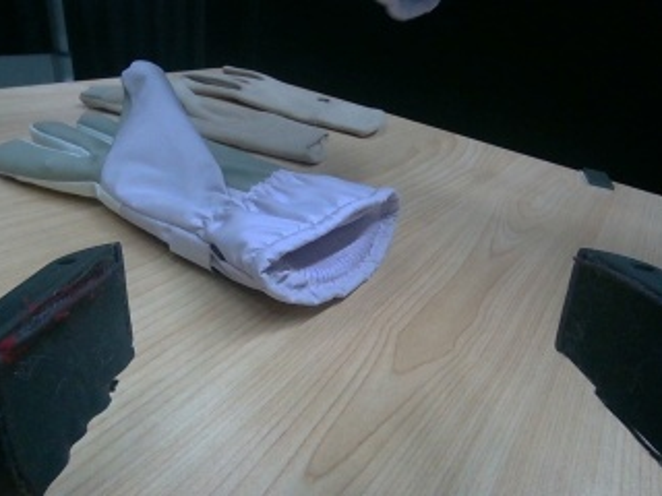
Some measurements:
| range to the surface at x=168, y=191 | 224 millimeters |
| range to the surface at x=507, y=451 | 159 millimeters |
| range to the surface at x=532, y=463 | 156 millimeters |
| range to the beige knitted glove at x=278, y=102 | 483 millimeters |
| range to the surface at x=509, y=168 | 428 millimeters |
